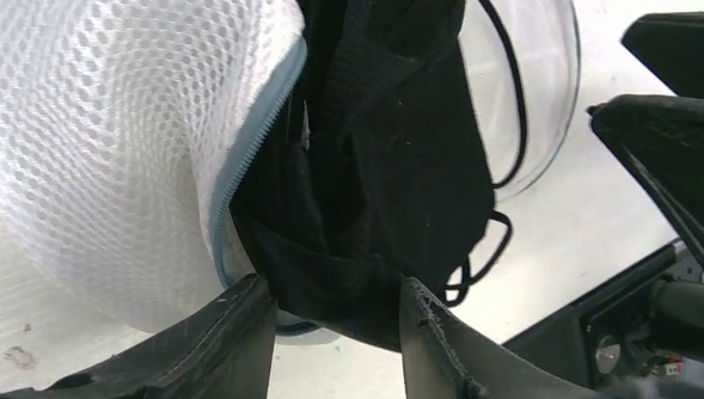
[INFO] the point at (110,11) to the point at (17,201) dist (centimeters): 5.9
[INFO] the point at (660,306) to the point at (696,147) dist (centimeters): 32.6
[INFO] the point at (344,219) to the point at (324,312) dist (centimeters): 2.7
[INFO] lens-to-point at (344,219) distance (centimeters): 14.8
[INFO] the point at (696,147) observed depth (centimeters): 14.1
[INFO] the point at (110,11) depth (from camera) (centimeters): 12.8
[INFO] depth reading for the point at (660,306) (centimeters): 41.0
